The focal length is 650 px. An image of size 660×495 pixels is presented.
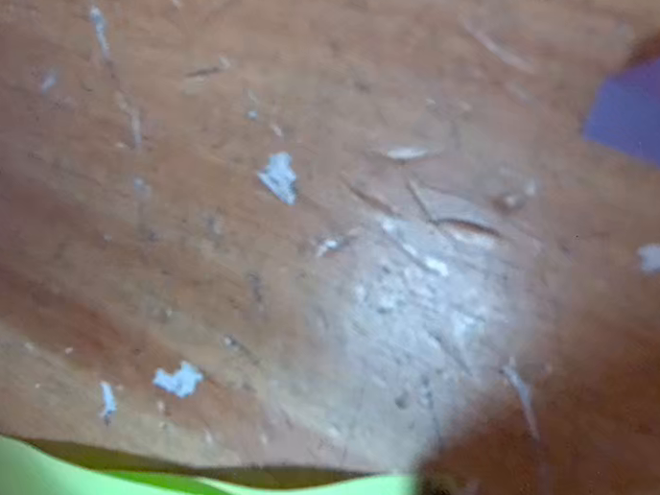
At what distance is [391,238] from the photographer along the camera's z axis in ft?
0.289

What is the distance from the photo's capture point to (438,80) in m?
0.076

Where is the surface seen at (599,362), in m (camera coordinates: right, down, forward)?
(0.034, 0.013, 0.079)

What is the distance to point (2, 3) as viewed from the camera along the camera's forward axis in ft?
0.359

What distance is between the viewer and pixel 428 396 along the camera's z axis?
0.095 metres

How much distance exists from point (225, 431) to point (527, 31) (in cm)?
8.3

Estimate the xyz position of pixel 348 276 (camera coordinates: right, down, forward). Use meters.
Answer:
(0.003, 0.003, 0.094)

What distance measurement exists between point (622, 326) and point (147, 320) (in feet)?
0.262

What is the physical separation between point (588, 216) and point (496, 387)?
27mm

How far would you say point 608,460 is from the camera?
0.084 m

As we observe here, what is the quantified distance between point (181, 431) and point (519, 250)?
75 mm

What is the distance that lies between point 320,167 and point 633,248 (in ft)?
0.138

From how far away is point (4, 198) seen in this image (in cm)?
12.8

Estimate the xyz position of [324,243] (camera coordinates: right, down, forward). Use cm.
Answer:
(0.0, -0.1, 9.4)

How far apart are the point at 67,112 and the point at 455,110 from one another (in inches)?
2.65

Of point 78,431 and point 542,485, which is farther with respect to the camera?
point 78,431

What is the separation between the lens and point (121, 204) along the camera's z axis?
11.3cm

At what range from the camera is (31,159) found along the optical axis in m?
0.120

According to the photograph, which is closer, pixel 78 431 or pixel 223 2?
pixel 223 2

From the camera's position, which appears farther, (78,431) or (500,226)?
(78,431)

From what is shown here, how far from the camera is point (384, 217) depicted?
0.087m
